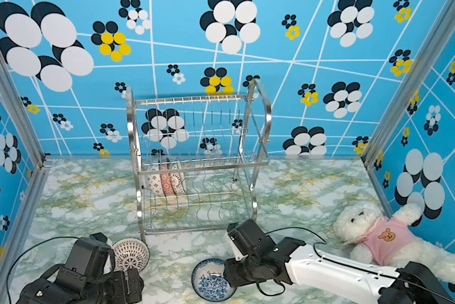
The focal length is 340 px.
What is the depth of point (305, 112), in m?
1.125
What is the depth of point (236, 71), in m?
1.018
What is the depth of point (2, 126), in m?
1.046
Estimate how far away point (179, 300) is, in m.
0.906
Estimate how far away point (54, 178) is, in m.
1.173
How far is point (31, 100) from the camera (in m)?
1.083
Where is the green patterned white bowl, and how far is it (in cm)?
(154, 180), 98.8 cm
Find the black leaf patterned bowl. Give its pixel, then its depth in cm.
(168, 189), 100.2 cm
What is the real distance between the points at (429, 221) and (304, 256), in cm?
59.6
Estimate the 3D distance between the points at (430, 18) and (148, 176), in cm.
84.9
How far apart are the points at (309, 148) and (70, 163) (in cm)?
85.8
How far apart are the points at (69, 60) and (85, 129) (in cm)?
25.1
